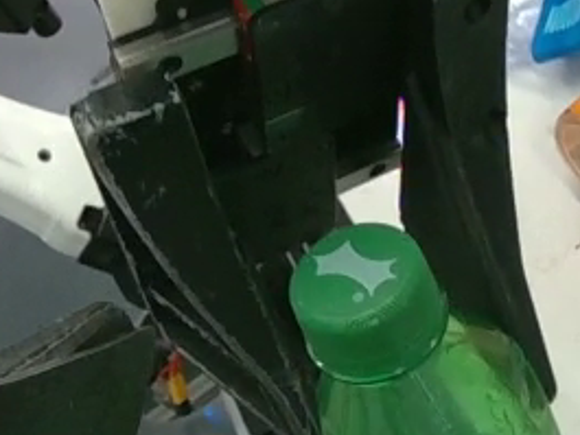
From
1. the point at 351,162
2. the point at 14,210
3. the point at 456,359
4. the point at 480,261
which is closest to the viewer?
the point at 456,359

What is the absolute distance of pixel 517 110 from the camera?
1.950 ft

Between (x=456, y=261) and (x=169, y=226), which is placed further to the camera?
(x=456, y=261)

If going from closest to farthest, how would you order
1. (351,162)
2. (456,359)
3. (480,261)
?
(456,359), (480,261), (351,162)

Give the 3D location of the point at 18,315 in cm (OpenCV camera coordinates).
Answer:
(-19.9, 7.4, 75.0)

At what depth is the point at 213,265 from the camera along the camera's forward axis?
0.220 meters

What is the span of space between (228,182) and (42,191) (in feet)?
0.948

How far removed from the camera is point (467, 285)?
0.255 meters

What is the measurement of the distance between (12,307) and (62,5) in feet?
0.781

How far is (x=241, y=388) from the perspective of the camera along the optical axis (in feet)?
0.843

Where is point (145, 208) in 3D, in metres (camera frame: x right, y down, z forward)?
(-0.030, -0.002, 0.209)

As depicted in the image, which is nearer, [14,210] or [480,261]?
[480,261]

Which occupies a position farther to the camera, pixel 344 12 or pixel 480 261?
pixel 480 261

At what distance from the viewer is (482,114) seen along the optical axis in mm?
231

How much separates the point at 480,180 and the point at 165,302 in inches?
3.51

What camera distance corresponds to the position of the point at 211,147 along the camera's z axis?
9.65 inches

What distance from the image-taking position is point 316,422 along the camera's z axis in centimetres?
23.3

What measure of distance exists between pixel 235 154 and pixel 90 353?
0.125m

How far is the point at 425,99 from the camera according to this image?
238 mm

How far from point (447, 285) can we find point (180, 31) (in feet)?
0.344

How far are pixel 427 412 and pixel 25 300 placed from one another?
59.0 cm

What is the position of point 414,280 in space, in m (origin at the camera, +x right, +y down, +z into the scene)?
(0.026, 0.013, 0.193)

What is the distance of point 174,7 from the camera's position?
0.215 meters
